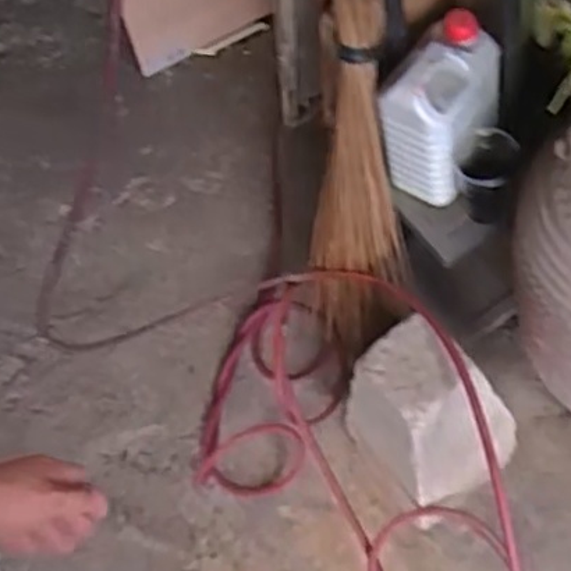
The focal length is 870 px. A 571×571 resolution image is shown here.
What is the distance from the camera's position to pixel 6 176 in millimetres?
1824

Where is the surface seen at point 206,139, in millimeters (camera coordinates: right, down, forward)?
(-155, -298, 1802)

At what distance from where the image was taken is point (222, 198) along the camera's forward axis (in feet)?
5.593

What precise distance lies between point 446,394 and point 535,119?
1.218 ft

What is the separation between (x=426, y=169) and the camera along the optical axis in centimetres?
114.9

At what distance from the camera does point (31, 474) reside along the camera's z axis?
2.370 feet

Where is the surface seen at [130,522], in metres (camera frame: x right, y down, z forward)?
(-0.229, 0.362, 1.445)

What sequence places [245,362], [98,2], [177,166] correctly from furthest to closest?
[98,2] → [177,166] → [245,362]

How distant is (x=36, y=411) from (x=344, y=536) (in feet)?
1.932

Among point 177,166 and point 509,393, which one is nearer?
point 509,393

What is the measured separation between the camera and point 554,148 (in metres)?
0.958

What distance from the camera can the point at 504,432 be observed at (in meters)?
1.270

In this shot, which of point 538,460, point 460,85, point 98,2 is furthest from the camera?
point 98,2

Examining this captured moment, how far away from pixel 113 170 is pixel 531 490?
3.325ft

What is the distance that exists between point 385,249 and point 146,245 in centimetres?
58.5

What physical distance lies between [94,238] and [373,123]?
0.769 metres

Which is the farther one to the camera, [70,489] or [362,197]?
[362,197]

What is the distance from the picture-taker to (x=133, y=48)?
176.6 cm

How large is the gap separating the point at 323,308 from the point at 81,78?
798 millimetres

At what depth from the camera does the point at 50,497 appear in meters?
0.721

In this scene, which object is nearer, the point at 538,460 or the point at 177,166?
the point at 538,460

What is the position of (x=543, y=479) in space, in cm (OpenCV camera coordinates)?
(40.0, 30.2, 132.8)

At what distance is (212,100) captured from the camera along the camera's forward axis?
194.0 centimetres
